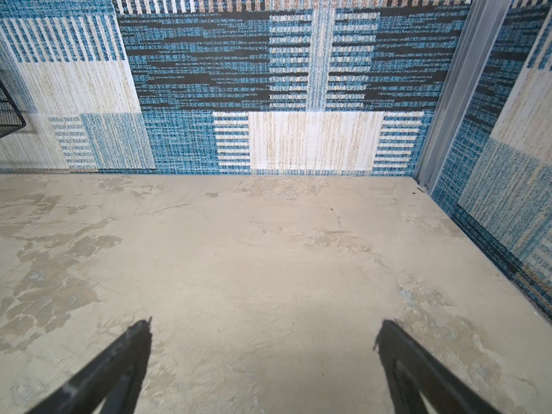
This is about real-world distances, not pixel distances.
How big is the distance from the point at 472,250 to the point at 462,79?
0.257 metres

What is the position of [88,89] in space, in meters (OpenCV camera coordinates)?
(-0.356, -0.208, 0.421)

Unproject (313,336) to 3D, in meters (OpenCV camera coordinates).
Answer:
(0.033, 0.109, 0.214)

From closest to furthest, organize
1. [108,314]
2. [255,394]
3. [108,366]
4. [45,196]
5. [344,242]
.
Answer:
[108,366] → [255,394] → [108,314] → [344,242] → [45,196]

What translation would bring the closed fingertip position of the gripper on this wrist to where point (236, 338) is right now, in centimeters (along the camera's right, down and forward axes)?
(-3.2, 6.1, 11.5)

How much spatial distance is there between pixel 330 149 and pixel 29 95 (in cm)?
59.8

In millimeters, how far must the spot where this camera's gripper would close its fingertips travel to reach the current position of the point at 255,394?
118

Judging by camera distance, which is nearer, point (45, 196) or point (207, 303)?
point (207, 303)

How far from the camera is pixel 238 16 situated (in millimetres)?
365

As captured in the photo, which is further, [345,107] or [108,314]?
[345,107]

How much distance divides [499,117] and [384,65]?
0.581 ft

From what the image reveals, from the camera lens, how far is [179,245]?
30.0cm

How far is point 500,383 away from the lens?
0.190m

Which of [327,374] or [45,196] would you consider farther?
[45,196]

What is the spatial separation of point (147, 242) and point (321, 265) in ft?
0.748

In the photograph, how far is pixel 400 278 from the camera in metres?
0.268

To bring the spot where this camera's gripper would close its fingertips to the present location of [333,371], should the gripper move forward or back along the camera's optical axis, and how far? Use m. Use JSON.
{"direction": "forward", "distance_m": 0.097}

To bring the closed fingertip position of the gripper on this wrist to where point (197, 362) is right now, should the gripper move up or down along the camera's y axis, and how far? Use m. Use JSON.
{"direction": "down", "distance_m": 0.072}

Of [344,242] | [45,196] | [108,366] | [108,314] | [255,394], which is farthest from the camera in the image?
[45,196]

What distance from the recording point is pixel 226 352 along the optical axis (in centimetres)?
20.1

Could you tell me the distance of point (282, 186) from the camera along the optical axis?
0.420 m

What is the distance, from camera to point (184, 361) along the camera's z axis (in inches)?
7.65

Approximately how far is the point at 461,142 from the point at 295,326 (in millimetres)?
403

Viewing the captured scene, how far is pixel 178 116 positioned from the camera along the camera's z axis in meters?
0.443

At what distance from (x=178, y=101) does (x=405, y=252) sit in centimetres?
44.1

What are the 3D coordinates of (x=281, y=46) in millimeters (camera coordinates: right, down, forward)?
(8, -249, 384)

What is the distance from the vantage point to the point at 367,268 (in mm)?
277
